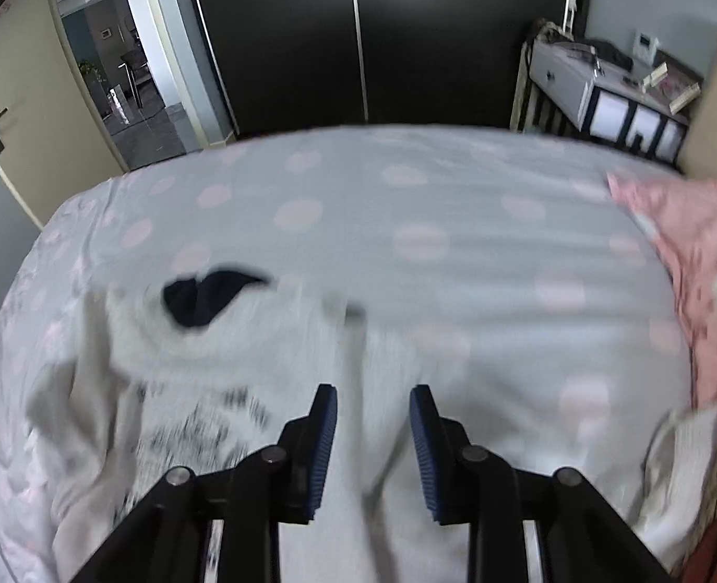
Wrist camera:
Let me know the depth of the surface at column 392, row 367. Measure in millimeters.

301 millimeters

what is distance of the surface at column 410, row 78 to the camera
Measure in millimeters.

1245 millimeters

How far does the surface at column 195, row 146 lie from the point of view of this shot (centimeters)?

173.4 centimeters

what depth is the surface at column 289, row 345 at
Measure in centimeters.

31.2 centimeters

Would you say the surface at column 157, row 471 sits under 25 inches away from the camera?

yes

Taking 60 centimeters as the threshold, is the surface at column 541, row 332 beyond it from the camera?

no

